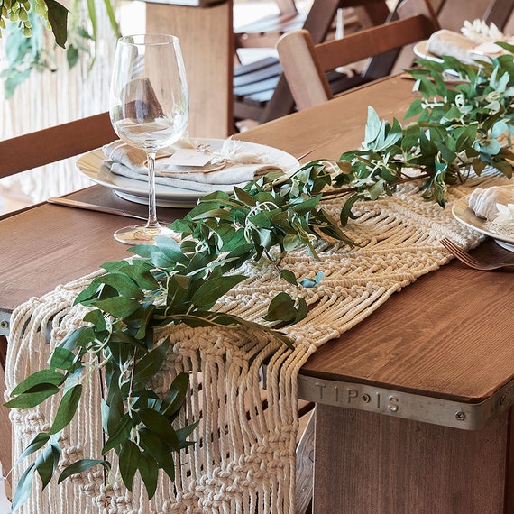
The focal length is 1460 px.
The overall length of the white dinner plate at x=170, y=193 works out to 0.26 meters.
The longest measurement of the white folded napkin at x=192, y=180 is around 0.21 meters.
